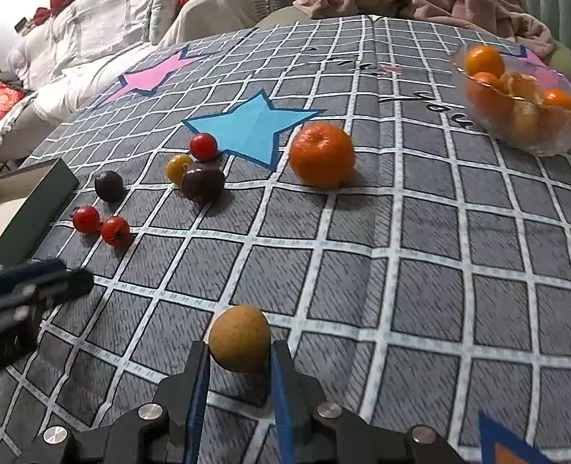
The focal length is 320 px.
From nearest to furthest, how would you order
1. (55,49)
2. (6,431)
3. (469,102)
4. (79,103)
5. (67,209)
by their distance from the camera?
(6,431)
(469,102)
(67,209)
(79,103)
(55,49)

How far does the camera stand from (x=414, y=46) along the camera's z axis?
0.34 metres

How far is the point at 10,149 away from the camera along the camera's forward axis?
5.346 feet

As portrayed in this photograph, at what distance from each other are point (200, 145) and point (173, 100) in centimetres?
16.3

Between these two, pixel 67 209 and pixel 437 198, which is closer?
pixel 437 198

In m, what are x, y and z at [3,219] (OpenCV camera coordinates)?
(-0.337, -0.029, 0.272)

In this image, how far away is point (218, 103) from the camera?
12.01 inches

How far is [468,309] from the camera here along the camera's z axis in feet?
0.41

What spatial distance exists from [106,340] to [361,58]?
370 millimetres

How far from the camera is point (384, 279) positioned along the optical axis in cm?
14.3

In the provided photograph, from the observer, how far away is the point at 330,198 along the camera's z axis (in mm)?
184

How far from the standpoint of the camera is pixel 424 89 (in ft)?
0.85

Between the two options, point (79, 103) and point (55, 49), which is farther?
point (55, 49)

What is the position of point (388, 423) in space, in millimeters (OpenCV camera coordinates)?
(43, 71, 101)

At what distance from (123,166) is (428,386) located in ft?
0.92

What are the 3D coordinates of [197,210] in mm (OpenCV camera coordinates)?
(-57, -15, 200)

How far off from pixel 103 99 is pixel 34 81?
2353 millimetres

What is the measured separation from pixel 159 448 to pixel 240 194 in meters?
0.16

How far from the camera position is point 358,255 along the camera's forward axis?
0.15 meters

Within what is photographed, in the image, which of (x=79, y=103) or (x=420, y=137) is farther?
(x=79, y=103)

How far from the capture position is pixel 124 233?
190 mm

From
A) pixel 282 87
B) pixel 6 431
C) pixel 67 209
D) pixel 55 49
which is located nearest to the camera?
pixel 6 431

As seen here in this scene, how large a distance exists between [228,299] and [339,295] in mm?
54
